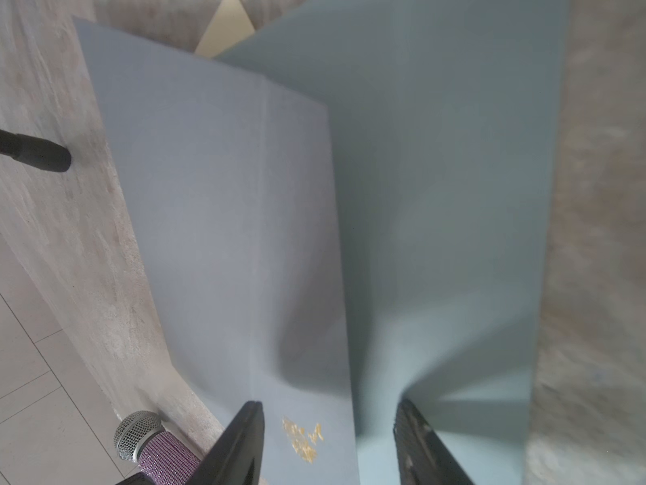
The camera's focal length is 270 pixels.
The envelope located at (210, 210) is at a depth of 4.1 in.
Of the pair the spot at pixel (47, 458) and the spot at pixel (405, 125), the one farther out is the spot at pixel (47, 458).
From the viewpoint, the spot at pixel (38, 456) is farther than the letter paper located at (445, 210) by approximately 17.6 in.
The spot at pixel (539, 49) is at a depth of 2.0 in.
A straight line from the letter paper located at (445, 210) to the envelope located at (210, 210) would be 3.2 in long.
